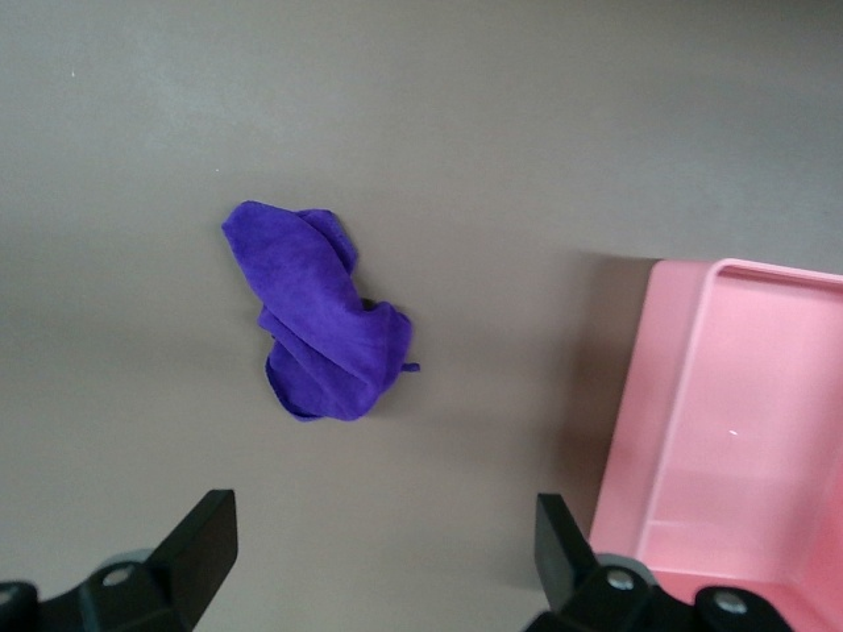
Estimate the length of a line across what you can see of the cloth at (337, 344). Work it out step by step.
Physical size ≈ 16.7 cm
Edge pixels: (297, 212), (359, 416)
Size in the image = √((359 - 297)² + (416 - 212)²) = 213 px
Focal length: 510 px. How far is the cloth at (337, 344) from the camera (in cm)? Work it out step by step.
Depth = focal length × physical size / size in the image = 510 × 16.7 / 213 = 40.0 cm
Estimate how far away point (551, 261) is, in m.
0.44
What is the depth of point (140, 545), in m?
0.48
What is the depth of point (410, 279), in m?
0.44
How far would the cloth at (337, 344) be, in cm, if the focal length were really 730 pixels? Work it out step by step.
Depth = focal length × physical size / size in the image = 730 × 16.7 / 213 = 57.2 cm
